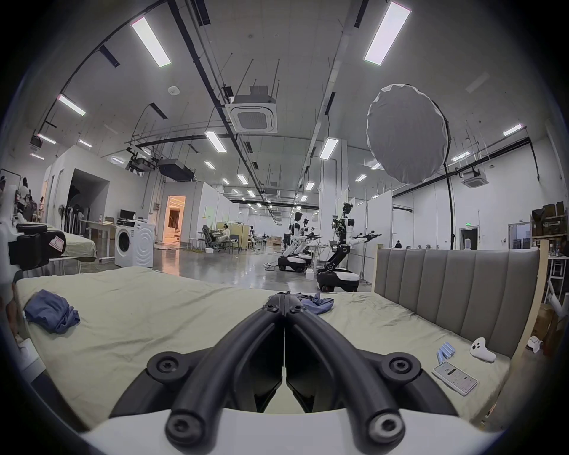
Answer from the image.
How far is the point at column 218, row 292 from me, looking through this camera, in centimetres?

Approximately 93.0 centimeters

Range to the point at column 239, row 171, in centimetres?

Approximately 802.4 centimeters

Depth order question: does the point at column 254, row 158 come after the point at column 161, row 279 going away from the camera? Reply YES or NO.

YES

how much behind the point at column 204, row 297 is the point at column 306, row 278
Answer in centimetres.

Approximately 279.8 centimeters

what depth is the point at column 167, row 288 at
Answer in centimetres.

Approximately 78.9 centimeters

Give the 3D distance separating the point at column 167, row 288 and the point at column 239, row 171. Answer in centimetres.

Approximately 806.1 centimeters

